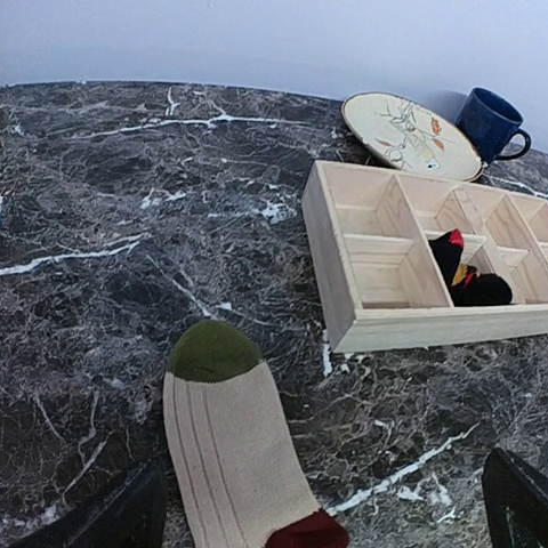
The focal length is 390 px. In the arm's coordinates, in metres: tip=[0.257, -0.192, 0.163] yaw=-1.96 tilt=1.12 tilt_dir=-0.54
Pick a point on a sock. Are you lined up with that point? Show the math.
Sock: at (247, 493)
Where the gripper would land, going straight down: (252, 515)
Offset right in the picture ≈ -0.003 m
Offset up in the picture ≈ 0.013 m
Picture right, in the arm's axes = (cos(yaw), sin(yaw)) = (cos(-1.96), sin(-1.96)) = (-0.379, -0.925)
Picture up, in the arm's axes = (-sin(yaw), cos(yaw)) = (0.925, -0.379)
Move = offset right × picture right + offset up × picture up = -0.003 × (-0.379, -0.925) + 0.013 × (0.925, -0.379) = (0.013, -0.002) m
Goal = tip + move = (0.257, -0.192) + (0.013, -0.002) = (0.270, -0.194) m
Length of the move = √(0.013² + (-0.002)²) = 0.013 m
Lined up (within 0.02 m)? 0.013 < 0.02, so yes
